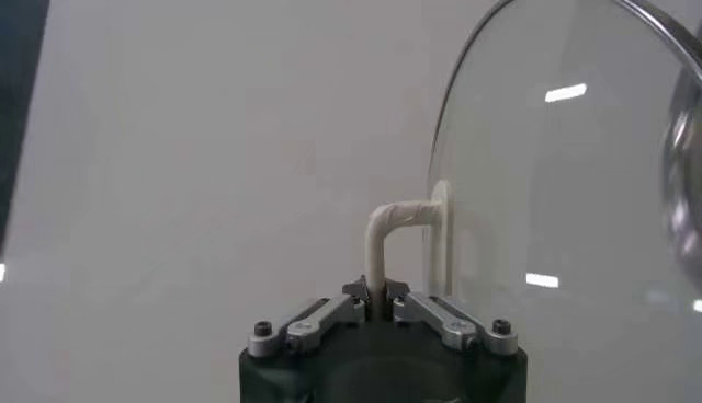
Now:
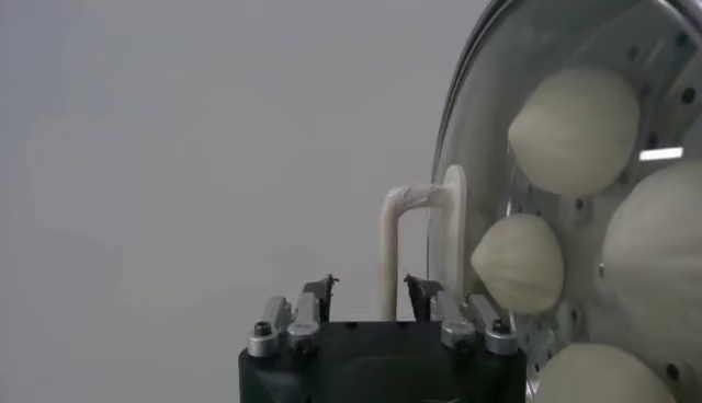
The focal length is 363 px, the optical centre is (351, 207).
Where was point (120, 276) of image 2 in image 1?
[316, 188]
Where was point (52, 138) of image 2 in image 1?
[285, 73]
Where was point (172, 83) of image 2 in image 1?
[383, 36]
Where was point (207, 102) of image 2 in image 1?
[411, 53]
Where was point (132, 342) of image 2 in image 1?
[317, 242]
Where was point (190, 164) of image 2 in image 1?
[388, 103]
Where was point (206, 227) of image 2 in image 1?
[395, 157]
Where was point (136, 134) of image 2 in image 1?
[348, 75]
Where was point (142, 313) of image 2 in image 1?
[329, 220]
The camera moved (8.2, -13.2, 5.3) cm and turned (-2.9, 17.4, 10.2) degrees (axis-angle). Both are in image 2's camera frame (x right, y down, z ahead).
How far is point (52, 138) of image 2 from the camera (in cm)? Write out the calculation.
In image 1: (285, 73)
Lens distortion: small
Without the rotation = (285, 73) rotated by (2.9, -17.4, -10.2) degrees = (129, 60)
Disparity in y = 60 − 138 = -78 px
Pixels from centre = 60 − 207 = -147 px
Depth = (focal length × move down − pixels from centre × move ahead) ÷ disparity = (363 × (-13.2) − (-147) × 5.3) ÷ (-78) = (-4791.6 − (-779.1)) ÷ (-78) = -4012.5 ÷ (-78) = 51.4 cm
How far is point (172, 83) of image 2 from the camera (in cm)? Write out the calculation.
In image 1: (383, 36)
Lens distortion: small
Without the rotation = (383, 36) rotated by (2.9, -17.4, -10.2) degrees = (236, 14)
Disparity in y = 14 − 83 = -69 px
Pixels from centre = 14 − 207 = -193 px
Depth = (focal length × move down − pixels from centre × move ahead) ÷ disparity = (363 × (-13.2) − (-193) × 5.3) ÷ (-69) = (-4791.6 − (-1022.9)) ÷ (-69) = -3768.7 ÷ (-69) = 54.6 cm
